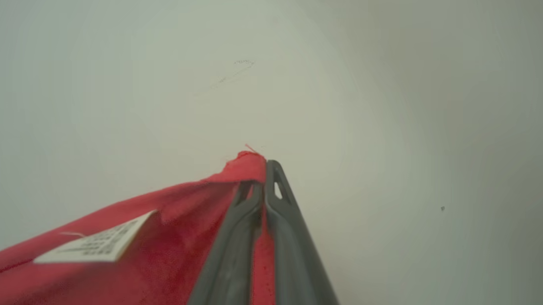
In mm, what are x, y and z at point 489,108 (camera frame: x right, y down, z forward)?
(309, -62, 331)

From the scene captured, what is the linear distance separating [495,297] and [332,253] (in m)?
0.237

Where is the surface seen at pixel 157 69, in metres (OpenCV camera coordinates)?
(-0.143, -0.103, 0.305)

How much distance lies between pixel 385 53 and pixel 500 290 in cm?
36.6

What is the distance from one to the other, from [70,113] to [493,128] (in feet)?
1.891

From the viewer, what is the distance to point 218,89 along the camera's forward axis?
0.295 metres

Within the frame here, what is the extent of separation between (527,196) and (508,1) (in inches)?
10.77

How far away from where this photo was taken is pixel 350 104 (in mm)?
304

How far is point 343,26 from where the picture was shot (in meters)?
0.306

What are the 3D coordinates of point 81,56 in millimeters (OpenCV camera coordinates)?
(-247, -125, 313)

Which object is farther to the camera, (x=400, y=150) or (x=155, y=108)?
(x=400, y=150)

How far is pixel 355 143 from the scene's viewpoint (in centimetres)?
32.9

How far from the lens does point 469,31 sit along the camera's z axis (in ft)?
1.033

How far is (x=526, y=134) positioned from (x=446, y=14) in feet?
0.673

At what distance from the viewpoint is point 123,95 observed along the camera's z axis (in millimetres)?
305

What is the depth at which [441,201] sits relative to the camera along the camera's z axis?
32.8 centimetres

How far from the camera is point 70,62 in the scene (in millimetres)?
315

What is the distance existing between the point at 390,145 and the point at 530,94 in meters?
0.221

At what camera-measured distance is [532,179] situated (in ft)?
1.051
